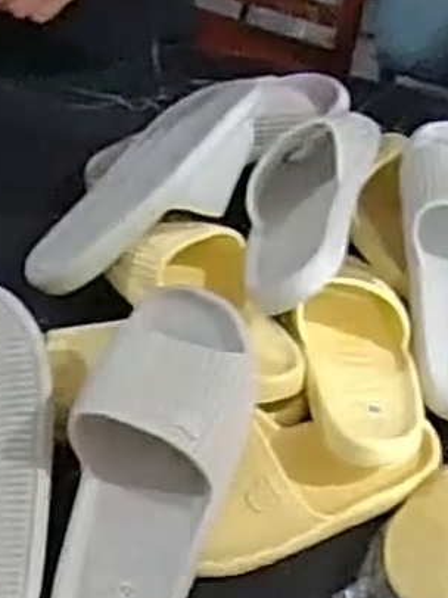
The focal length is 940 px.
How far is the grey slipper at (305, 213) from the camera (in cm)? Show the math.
Edge pixels: (328, 116), (267, 314)
Physical span parallel to the image plane ≈ 18.1 cm
Span in the image = √((328 - 267)² + (314 - 116)²) = 207 px
Distance from the camera = focal length × physical span / span in the image = 940 × 18.1 / 207 = 82.2 cm
